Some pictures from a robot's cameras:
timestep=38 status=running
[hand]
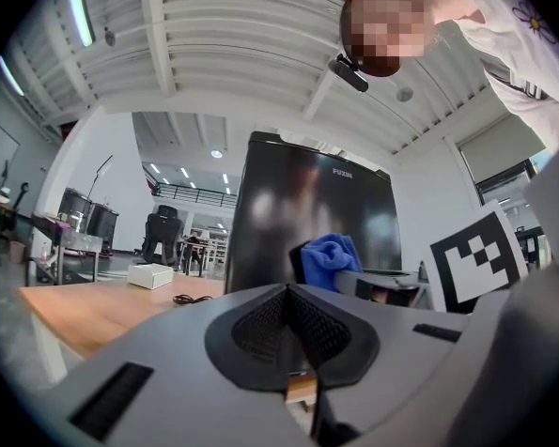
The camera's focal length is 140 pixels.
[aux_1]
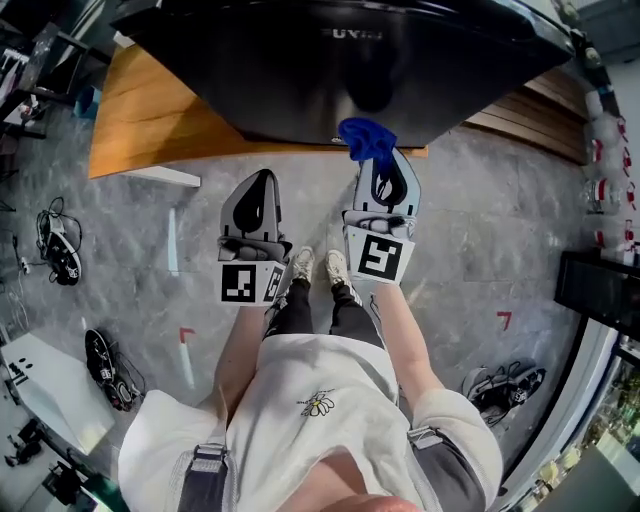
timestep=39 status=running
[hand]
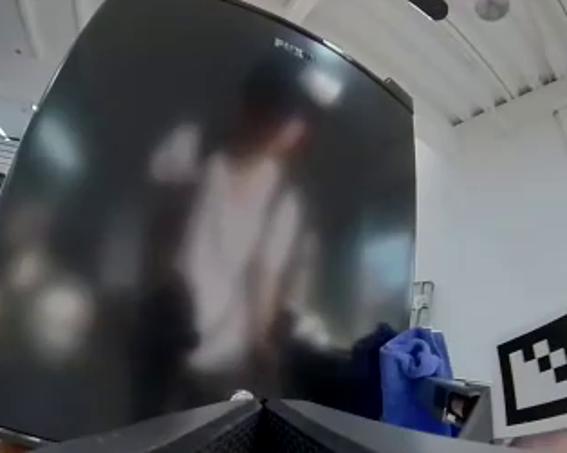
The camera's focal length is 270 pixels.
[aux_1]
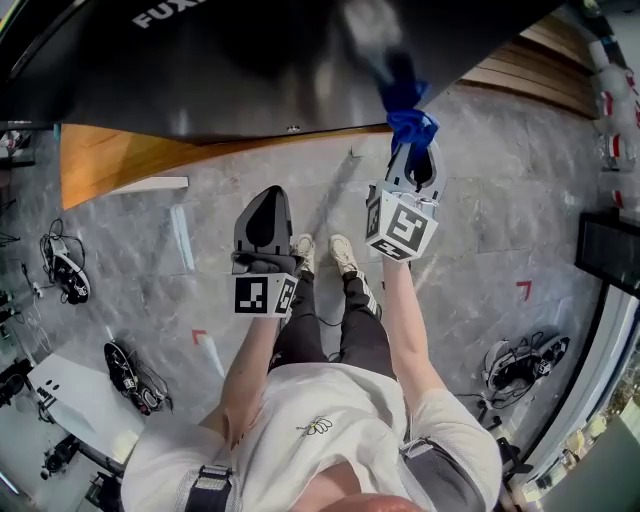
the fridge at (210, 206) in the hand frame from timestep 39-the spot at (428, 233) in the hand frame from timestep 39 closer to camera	The fridge at (210, 206) in the hand frame from timestep 39.
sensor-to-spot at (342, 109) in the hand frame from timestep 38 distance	155.9 cm.
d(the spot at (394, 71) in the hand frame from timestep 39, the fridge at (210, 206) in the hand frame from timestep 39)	262.4 cm.
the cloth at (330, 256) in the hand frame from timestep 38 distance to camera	18.1 cm.
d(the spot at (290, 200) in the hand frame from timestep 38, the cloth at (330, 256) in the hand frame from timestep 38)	12.1 cm.
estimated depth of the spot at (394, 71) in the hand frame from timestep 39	221.2 cm.
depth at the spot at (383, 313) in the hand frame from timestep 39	28.1 cm.
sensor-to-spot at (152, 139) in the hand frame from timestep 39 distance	20.2 cm.
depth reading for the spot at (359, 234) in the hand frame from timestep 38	27.1 cm.
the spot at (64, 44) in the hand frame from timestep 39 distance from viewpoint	380.3 cm.
